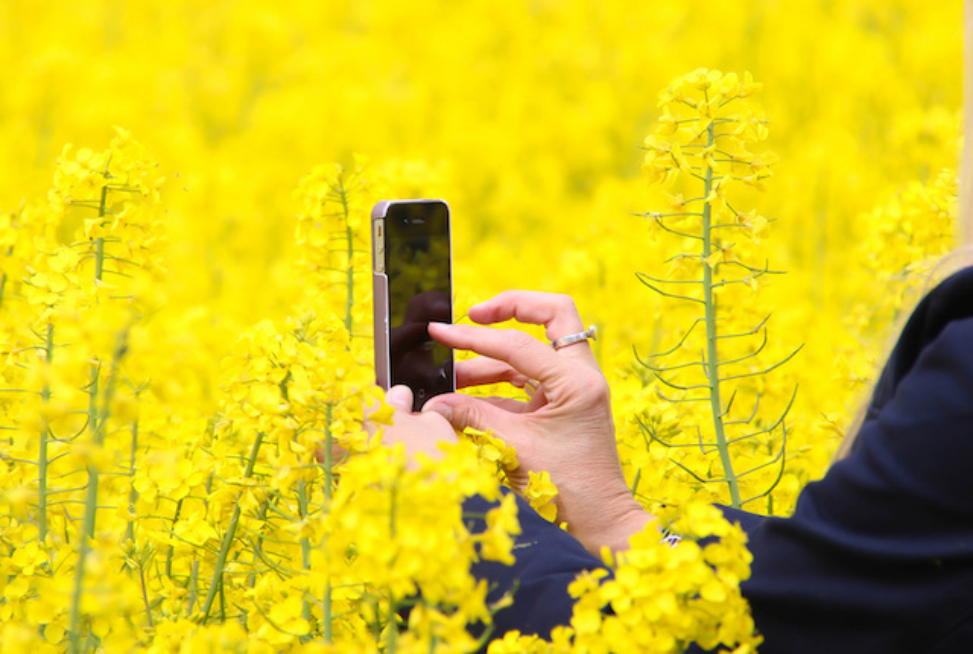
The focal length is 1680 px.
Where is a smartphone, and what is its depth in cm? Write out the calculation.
Pixel: (412, 295)
Opposite edges: (409, 200), (415, 409)
Apparent size = √((415 − 409)² + (409 − 200)²) = 209 px
True size ≈ 11.3 cm
Distance = focal length × true size / apparent size = 1680 × 11.3 / 209 = 90.8 cm
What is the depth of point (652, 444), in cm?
96.7
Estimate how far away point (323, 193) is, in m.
1.01
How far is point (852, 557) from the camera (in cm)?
70.6
